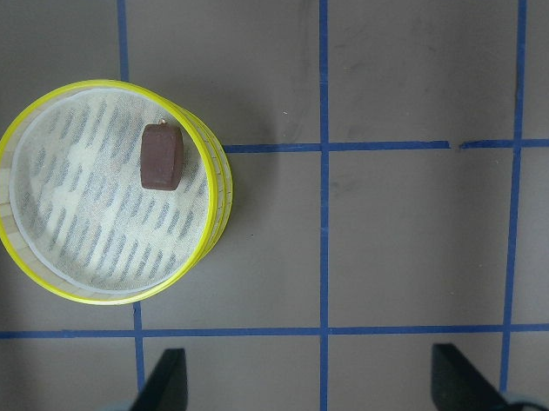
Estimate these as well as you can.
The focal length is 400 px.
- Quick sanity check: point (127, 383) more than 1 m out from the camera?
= no
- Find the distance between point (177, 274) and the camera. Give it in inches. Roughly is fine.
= 15
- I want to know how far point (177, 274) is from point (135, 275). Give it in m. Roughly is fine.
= 0.07
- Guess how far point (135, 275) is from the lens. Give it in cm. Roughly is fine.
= 43
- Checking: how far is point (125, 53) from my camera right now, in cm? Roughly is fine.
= 49
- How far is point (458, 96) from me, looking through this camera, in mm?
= 482
